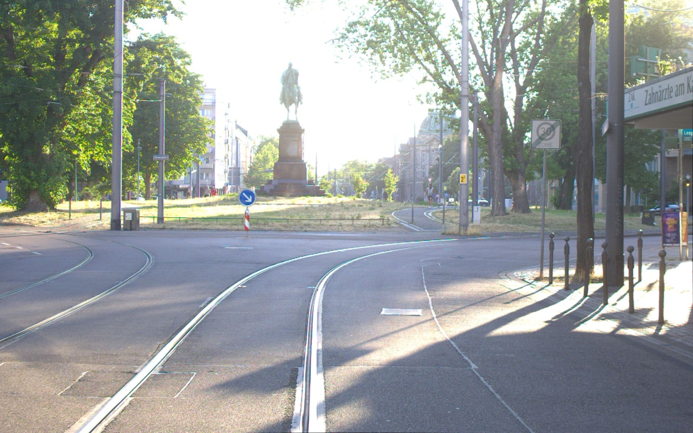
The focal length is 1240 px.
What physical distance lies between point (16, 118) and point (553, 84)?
29.0 metres

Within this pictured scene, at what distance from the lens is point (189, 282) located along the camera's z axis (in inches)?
846

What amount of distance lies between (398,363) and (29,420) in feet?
13.7

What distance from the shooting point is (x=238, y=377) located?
10.7 meters

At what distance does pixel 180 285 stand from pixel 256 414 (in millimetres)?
11899

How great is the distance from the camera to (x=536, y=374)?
436 inches

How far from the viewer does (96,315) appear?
15.5m

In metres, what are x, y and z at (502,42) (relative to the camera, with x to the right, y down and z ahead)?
(9.40, -9.98, 73.25)

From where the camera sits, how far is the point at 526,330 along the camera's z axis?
14.9 m

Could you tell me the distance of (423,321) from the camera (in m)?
15.7

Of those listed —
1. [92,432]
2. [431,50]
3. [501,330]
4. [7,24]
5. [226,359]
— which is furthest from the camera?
[431,50]

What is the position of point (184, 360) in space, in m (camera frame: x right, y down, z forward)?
(-1.52, 1.40, 11.73)

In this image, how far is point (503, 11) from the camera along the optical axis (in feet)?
240

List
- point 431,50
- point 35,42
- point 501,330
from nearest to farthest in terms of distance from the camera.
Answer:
point 501,330
point 35,42
point 431,50

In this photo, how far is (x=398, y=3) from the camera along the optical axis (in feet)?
197

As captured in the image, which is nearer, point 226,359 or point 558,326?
point 226,359

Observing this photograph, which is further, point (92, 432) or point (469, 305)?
point (469, 305)

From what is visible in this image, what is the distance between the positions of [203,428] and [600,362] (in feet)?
16.8

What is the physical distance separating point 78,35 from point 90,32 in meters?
0.90

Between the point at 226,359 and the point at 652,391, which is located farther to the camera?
the point at 226,359

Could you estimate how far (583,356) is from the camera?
41.0 feet

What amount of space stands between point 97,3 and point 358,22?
12.4 m

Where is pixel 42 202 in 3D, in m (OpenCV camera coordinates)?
(-15.61, -0.46, 63.95)
